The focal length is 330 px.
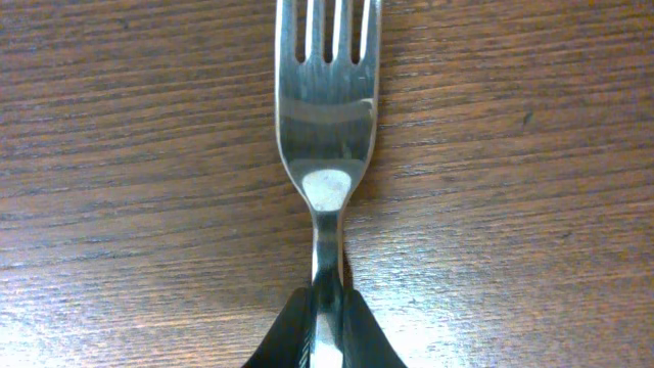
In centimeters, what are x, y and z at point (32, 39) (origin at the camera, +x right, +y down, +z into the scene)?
(-7.2, -3.6, 8.2)

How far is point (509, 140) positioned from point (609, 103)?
0.029m

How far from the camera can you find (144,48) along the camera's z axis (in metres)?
0.083

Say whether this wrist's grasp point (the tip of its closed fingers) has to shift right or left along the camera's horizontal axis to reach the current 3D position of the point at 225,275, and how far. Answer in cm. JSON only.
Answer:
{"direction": "left", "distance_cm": 2.8}

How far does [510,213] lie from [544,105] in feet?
0.101

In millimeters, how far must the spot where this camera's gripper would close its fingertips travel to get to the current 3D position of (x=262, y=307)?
18

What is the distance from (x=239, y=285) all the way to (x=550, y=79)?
0.103m

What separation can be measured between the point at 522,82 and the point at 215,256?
9.7cm

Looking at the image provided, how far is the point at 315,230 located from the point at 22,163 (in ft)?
0.261

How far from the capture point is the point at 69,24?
0.081 m

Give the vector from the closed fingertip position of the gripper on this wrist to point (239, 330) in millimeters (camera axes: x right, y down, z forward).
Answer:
(-25, 9, 4)

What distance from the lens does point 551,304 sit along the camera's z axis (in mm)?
101

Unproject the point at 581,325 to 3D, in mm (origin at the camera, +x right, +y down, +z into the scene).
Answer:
(81, 45, 103)

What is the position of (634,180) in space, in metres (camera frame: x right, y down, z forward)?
(0.089, -0.001, 0.095)

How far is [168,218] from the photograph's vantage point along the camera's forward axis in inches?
3.59

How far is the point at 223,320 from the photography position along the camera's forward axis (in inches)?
3.84

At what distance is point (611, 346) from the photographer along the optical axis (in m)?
0.105

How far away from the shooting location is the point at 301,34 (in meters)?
0.083

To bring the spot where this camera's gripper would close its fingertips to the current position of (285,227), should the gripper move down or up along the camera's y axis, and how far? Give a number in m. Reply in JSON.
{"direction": "up", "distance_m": 0.022}

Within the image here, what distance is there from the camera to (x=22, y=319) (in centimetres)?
9.5

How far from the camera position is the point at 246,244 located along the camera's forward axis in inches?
3.68
